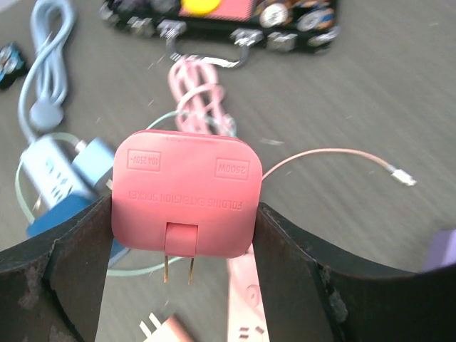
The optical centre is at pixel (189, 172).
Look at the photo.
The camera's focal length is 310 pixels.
Write the position of the adapter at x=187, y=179 relative to the camera as x, y, z, in inches, using the axes x right, y down, z forward.
0.0, 0.1, 5.2

